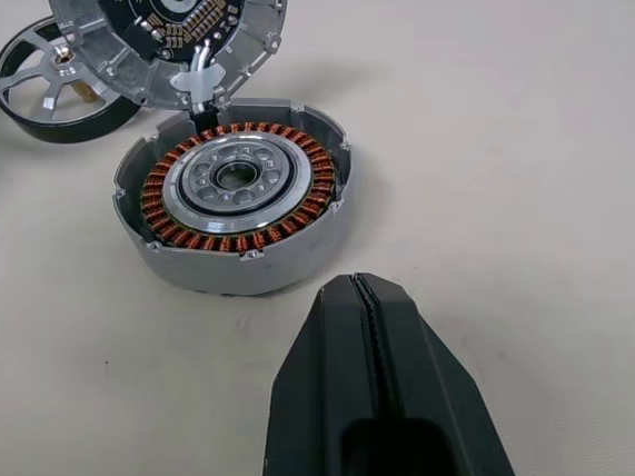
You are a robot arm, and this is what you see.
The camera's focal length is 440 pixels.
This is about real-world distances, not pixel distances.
The distance of the spot at (445, 254) from the spot at (113, 366) is about 5 in.
The spot at (294, 220) has a depth from the camera of 6 in.
In this photo, of the spot at (113, 366) and the spot at (211, 73), the more distant one is the spot at (211, 73).
The camera is separated from the spot at (445, 254) by 7 in.
The distance from the camera to the spot at (138, 11) is 7 in.
